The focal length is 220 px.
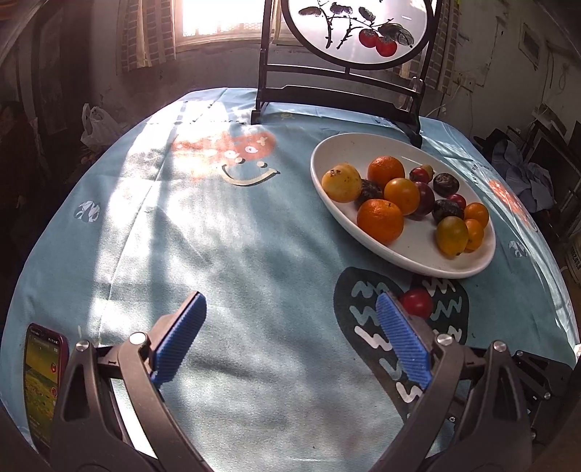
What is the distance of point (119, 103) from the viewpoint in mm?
868

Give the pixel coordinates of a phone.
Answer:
(42, 385)

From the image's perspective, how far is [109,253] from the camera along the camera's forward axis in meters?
0.167

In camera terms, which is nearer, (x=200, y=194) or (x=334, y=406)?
(x=334, y=406)

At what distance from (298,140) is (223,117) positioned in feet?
0.579

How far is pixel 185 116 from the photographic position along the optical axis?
0.377 meters

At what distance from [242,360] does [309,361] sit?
0.152ft

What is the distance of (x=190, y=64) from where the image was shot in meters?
0.792

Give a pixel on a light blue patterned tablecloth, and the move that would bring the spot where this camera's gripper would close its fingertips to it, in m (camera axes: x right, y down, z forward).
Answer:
(218,236), offset (-0.066, -0.029, 0.068)

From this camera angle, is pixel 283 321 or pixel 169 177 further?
pixel 169 177

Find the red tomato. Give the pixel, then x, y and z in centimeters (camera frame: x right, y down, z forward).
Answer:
(417,301), at (9.9, 5.6, 14.8)

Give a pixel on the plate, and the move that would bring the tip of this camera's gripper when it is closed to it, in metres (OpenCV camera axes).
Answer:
[349, 149], offset (0.086, -0.153, 0.174)

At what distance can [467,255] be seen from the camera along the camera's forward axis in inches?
7.73

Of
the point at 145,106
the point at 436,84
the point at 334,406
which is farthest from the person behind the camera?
the point at 145,106

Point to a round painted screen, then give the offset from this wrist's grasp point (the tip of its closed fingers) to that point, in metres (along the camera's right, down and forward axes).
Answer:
[338, 94], offset (0.101, -0.321, 0.273)

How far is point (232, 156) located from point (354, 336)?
259mm

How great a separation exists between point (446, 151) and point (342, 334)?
1.571 ft

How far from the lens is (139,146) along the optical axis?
27.6 centimetres

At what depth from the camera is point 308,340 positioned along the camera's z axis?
0.147 m

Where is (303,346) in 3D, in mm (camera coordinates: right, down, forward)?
(9, 83, 144)

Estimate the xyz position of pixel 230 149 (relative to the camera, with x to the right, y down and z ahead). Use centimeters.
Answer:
(-8.6, -11.6, 29.7)

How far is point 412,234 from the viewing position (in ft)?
0.710
